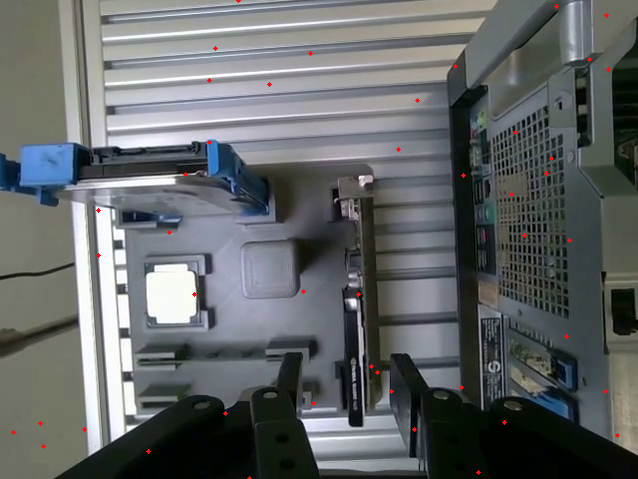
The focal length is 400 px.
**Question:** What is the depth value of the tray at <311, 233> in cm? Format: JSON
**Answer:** {"answer_cm": 33.5}

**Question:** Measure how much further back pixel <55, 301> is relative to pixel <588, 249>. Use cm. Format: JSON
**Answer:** {"answer_cm": 102.3}

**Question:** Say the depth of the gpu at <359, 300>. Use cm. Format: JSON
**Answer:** {"answer_cm": 26.5}

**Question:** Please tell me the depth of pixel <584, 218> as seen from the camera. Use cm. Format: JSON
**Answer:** {"answer_cm": 17.7}

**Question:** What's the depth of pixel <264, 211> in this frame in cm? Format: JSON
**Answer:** {"answer_cm": 30.3}

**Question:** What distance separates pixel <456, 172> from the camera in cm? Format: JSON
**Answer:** {"answer_cm": 31.5}

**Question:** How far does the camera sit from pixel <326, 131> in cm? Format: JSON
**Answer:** {"answer_cm": 34.0}

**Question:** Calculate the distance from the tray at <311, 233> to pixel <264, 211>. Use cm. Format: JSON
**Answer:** {"answer_cm": 5.0}

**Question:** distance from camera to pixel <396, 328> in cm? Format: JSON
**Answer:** {"answer_cm": 34.1}

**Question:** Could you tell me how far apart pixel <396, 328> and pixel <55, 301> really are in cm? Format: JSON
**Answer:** {"answer_cm": 123.1}

